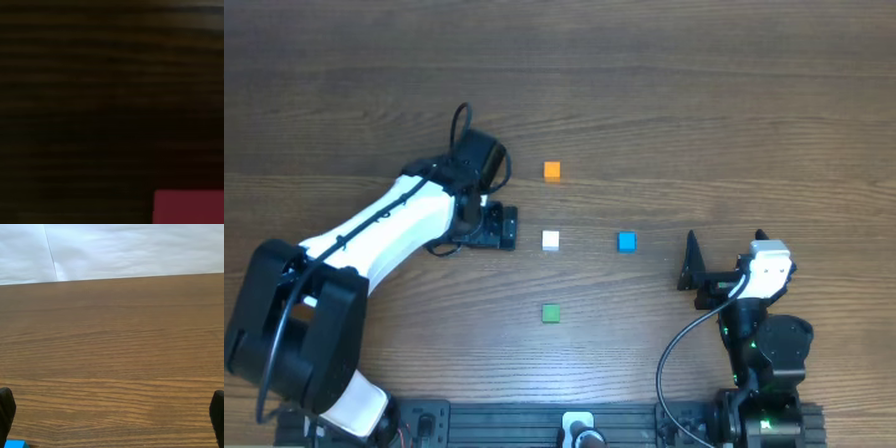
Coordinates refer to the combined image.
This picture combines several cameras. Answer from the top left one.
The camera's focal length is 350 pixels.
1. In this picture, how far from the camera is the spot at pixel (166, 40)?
roughly 3.6in
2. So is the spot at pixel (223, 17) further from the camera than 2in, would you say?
yes
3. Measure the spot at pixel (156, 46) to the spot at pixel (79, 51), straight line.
roughly 0.8in
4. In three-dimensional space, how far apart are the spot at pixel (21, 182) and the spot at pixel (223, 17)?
roughly 3.0in
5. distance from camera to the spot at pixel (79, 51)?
roughly 3.8in
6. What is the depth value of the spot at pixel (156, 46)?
roughly 3.6in
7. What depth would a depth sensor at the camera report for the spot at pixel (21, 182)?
roughly 4.3in
